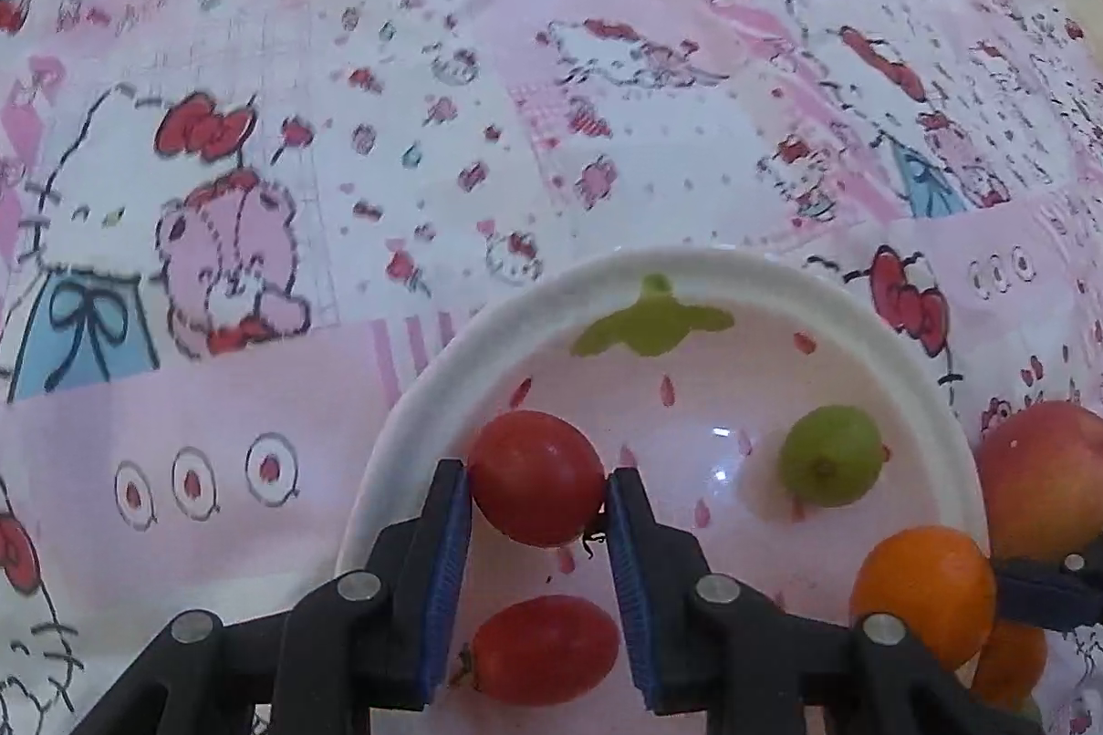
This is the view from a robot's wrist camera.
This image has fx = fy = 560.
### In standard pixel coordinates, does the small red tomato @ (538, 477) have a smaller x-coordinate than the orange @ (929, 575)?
Yes.

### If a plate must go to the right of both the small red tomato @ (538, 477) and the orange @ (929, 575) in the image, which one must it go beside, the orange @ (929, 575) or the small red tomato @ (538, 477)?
The orange.

